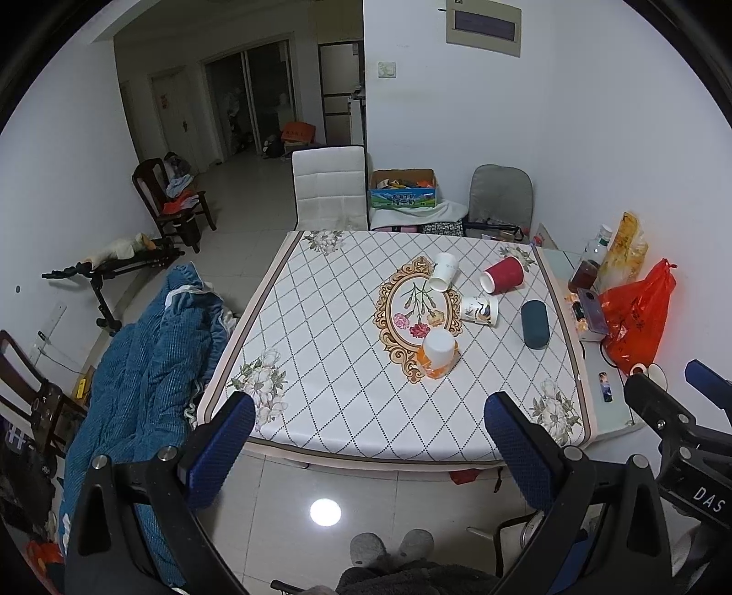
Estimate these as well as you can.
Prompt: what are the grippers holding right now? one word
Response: nothing

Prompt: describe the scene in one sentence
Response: A room seen from above, with a few cups on a table covered by a diamond-and-flower patterned cloth, black gripper jaws at the bottom edge, and chairs and household items around.

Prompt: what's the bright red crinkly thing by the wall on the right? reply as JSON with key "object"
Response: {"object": "plastic bag"}

Prompt: What distance separates the patterned table located at x=320, y=348 from the camera?
Response: approximately 57 centimeters

